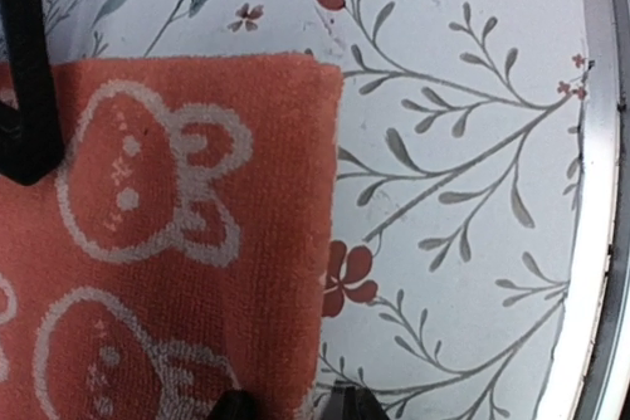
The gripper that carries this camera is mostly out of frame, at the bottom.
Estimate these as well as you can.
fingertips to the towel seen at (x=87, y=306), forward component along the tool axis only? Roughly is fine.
Only counting the approach direction, the towel is forward of the fingertip plane by 2 cm.
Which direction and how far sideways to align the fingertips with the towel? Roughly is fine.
The arm's lateral step to align the jaws with the towel is 6 cm left.
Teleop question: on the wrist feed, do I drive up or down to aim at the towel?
In the camera picture, the jaws need to travel toward the towel by going up.
